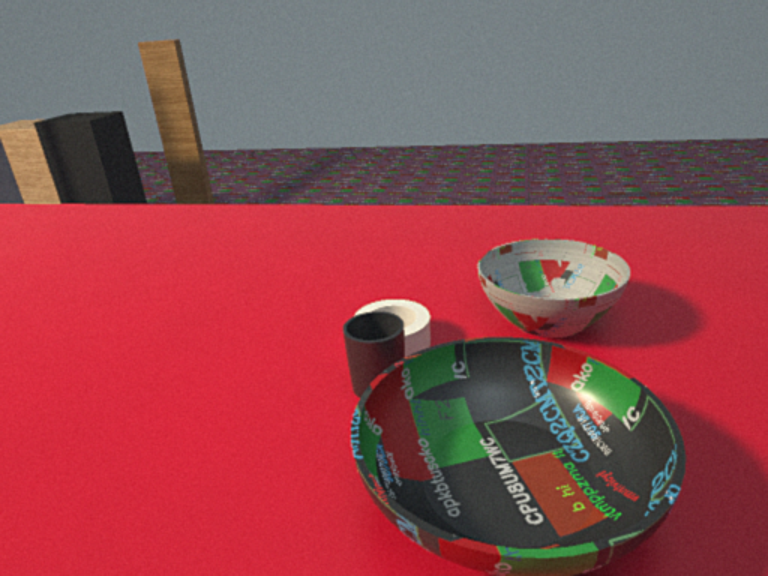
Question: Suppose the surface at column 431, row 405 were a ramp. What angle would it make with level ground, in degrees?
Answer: 37 degrees

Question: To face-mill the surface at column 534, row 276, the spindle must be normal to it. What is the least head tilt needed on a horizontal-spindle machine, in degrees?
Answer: 36 degrees

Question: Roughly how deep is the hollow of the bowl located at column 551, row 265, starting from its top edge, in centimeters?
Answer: 3 cm

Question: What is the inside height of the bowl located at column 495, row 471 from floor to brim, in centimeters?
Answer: 3 cm

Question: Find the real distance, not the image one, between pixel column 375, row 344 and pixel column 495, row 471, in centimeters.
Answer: 9 cm

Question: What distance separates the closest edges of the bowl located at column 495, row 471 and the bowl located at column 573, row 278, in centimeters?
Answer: 4 cm

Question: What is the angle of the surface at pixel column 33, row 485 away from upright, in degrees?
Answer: 90 degrees

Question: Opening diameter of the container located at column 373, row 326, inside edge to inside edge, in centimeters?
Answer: 3 cm

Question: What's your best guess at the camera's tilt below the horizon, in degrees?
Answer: 26 degrees

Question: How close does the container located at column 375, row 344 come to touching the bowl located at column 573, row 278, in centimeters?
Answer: 7 cm

